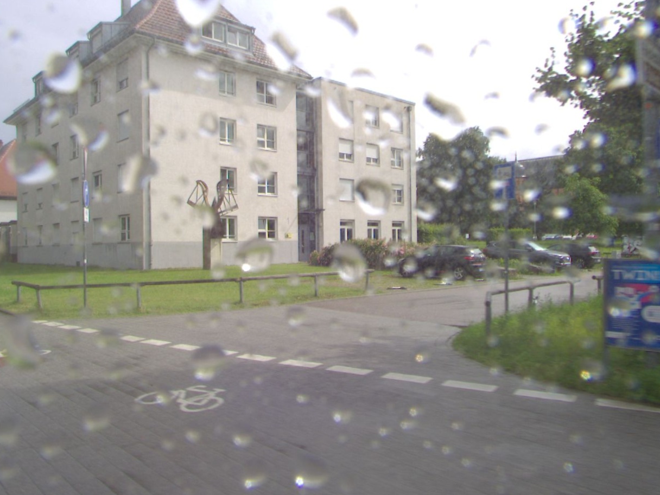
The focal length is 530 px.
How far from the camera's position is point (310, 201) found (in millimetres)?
36434

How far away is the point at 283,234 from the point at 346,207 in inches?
239

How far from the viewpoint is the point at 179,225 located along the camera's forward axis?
28.2 meters

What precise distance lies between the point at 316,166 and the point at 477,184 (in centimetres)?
4161

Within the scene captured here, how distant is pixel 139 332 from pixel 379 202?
32.3m

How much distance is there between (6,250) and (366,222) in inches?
1304

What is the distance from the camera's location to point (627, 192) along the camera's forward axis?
64.2 m

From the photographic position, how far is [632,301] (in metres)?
5.64

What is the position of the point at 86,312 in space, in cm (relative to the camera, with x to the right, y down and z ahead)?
(-542, 138, 1155)

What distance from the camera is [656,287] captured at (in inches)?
218

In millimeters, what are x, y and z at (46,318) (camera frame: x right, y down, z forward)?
(-6121, 1470, 11203)

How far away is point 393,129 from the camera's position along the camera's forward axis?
41.5 m

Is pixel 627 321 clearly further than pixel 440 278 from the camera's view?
No

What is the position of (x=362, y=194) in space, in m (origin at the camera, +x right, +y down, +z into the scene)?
(2.35, -3.73, 38.75)

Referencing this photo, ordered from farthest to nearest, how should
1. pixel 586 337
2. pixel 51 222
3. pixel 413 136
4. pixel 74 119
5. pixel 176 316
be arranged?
pixel 413 136
pixel 51 222
pixel 74 119
pixel 176 316
pixel 586 337

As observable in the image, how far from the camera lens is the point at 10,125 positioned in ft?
142

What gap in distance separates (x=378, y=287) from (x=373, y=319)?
7.66m

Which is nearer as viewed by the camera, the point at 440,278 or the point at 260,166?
the point at 440,278

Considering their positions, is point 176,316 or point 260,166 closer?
point 176,316

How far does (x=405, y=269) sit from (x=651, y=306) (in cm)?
1851

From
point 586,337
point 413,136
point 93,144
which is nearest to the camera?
point 586,337

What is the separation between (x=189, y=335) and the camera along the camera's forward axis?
8.88 meters

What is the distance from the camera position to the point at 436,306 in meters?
13.8
